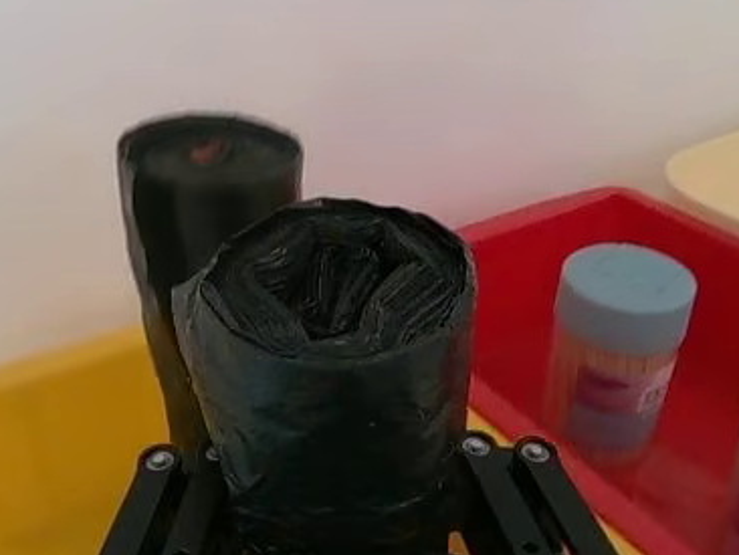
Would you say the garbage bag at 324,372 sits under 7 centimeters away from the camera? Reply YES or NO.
NO.
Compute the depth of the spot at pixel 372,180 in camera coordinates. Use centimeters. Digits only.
36.5
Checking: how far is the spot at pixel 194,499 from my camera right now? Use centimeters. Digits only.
14.3
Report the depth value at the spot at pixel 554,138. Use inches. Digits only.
16.6
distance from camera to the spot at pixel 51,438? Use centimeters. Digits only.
28.2
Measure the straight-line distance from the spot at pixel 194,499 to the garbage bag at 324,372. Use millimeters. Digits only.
54
